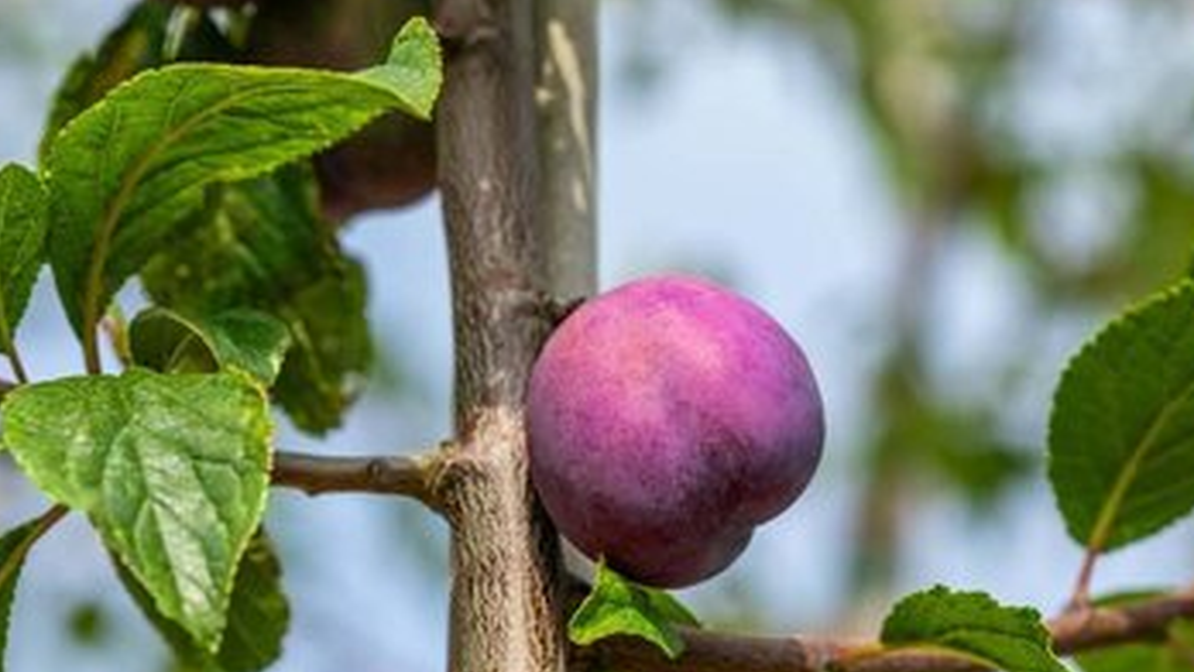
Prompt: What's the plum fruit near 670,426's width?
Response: 2 inches

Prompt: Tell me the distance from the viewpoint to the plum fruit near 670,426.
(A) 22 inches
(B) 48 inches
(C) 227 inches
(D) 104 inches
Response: A

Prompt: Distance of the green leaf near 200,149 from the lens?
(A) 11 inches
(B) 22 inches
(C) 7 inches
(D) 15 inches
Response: B

